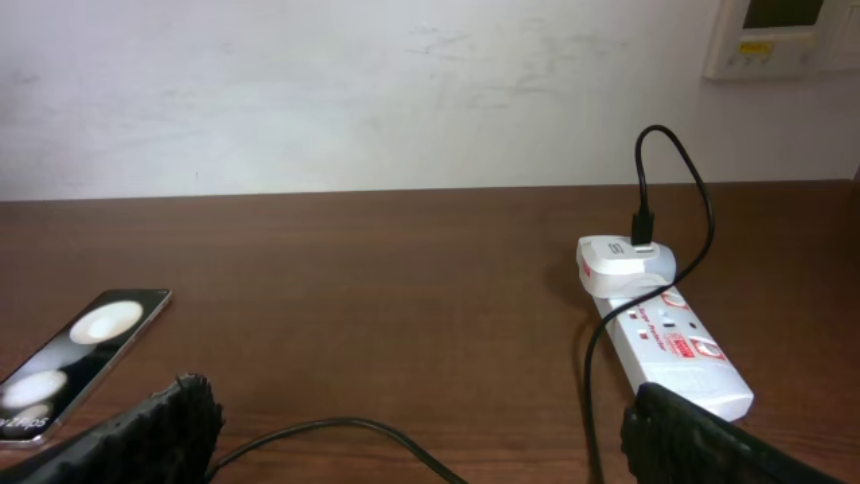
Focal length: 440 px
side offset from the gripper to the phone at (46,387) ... Left: 28.2 centimetres
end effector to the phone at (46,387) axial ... 17.2 centimetres
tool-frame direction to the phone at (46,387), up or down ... Down
